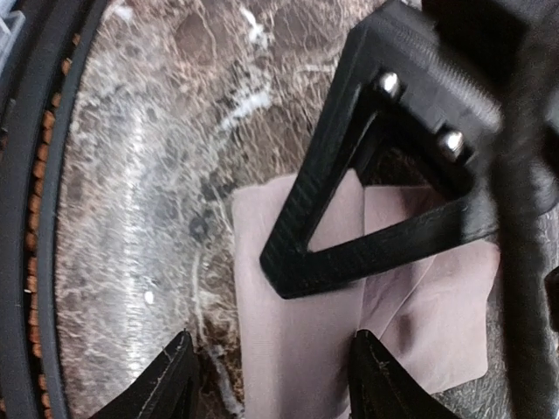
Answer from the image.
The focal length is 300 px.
[request] What's the camera depth reading for the surface at (x=65, y=192)?
[reply] The depth is 10.5 centimeters.
[request] Say the depth of the surface at (x=302, y=22).
[reply] About 13.9 centimeters.
[request] How far back from the lens is the surface at (x=18, y=204)?
[reply] It's about 9.9 centimeters away.
